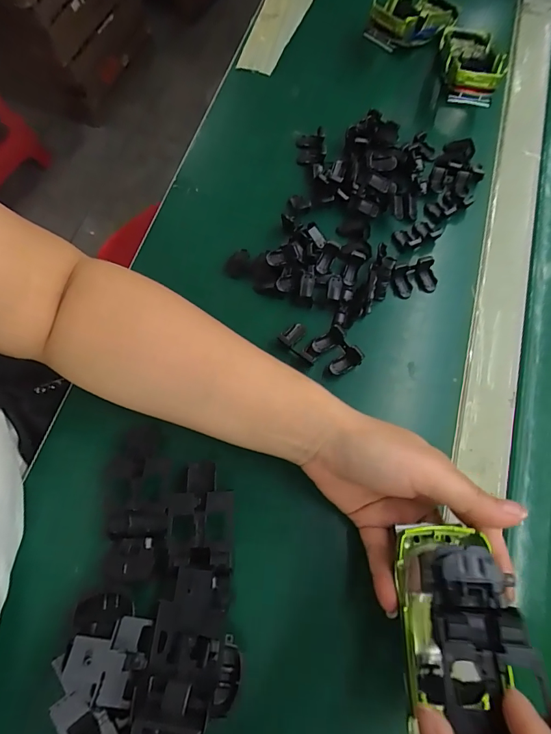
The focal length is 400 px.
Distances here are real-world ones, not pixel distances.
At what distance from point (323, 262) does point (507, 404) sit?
0.188 meters

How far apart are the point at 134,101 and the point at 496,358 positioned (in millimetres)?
1618

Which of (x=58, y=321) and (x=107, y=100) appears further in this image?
(x=107, y=100)

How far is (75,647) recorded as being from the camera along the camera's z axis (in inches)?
8.82

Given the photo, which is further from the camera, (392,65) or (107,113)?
(107,113)

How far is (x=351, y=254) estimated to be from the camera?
1.152ft

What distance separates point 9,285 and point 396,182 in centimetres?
32.5

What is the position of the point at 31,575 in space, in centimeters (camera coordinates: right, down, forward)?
(-16.2, 13.9, 26.5)

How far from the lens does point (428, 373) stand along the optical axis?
1.062 feet

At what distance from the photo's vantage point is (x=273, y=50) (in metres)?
0.466

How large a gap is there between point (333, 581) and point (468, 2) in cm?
73.9

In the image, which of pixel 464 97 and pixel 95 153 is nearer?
pixel 464 97

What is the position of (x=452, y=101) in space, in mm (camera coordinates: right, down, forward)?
(176, -264, 395)

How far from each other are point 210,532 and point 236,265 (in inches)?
8.61

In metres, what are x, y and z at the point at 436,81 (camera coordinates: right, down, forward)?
(0.169, -0.299, 0.417)

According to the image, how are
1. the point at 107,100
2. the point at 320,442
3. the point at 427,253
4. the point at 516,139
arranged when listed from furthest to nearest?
1. the point at 107,100
2. the point at 516,139
3. the point at 427,253
4. the point at 320,442

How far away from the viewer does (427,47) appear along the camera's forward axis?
0.439 metres

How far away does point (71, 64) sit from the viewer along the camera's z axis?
4.233ft

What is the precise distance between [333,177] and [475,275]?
15.3 cm

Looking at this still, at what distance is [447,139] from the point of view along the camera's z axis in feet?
1.368

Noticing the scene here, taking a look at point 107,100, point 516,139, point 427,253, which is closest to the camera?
point 427,253

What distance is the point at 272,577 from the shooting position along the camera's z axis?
0.275 meters

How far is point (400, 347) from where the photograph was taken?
1.085ft
